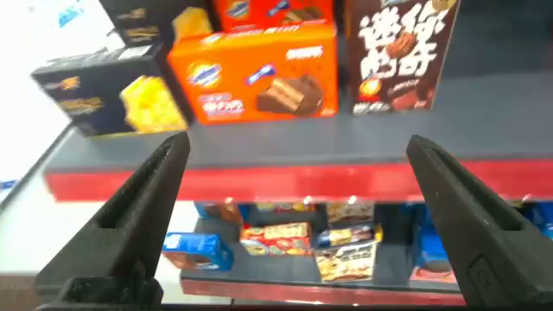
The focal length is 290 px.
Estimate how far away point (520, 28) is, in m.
0.41
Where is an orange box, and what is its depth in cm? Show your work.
Pixel: (256, 74)
Endpoints: (179, 80), (336, 69)
Size in the image = sqrt((336 - 179)^2 + (80 - 69)^2) = 157 px
Real size ≈ 18.7 cm
Distance from the camera = focal length * real size / size in the image = 290 * 18.7 / 157 = 34.5 cm
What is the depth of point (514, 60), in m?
0.37
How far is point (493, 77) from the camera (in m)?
0.35
